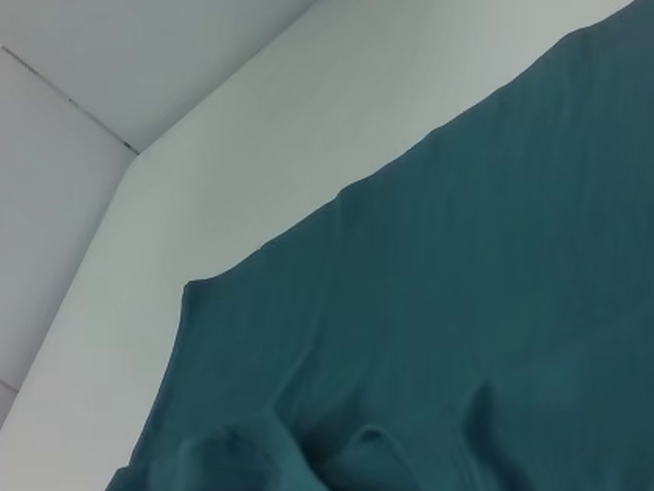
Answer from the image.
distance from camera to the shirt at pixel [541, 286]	18.1 inches
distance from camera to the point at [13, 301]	43.8 inches
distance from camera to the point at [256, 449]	22.3 inches
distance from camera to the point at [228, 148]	39.9 inches
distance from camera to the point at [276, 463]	21.2 inches
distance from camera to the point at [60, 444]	33.1 inches
